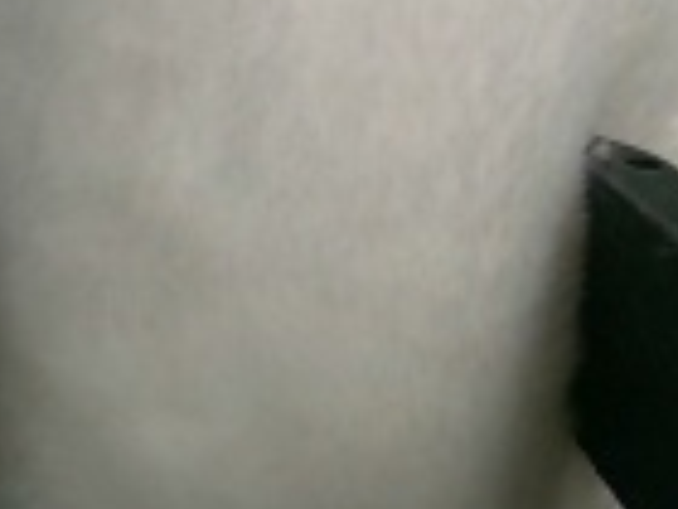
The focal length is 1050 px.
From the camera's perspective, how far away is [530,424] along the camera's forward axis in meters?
0.092

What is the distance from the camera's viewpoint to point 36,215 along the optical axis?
84mm

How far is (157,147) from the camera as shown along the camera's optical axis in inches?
3.23

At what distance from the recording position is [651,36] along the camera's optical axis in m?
0.097

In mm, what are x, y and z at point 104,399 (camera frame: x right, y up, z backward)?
(-19, -12, -84)

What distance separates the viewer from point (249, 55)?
8.6 centimetres

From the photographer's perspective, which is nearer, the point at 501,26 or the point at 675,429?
the point at 675,429

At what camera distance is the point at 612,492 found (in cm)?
9.0

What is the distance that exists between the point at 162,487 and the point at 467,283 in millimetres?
29

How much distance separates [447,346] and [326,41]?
2.7cm

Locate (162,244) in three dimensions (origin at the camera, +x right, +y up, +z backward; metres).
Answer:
(-0.014, 0.001, -0.083)

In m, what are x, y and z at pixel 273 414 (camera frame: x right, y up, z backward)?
(-0.006, -0.012, -0.085)

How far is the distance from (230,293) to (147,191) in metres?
0.010

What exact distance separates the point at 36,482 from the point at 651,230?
0.172 ft

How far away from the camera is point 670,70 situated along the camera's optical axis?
0.323 feet

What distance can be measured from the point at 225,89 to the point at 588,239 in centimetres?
3.3

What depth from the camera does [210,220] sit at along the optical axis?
0.083m

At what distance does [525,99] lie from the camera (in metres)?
0.094

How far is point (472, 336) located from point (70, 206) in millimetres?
34
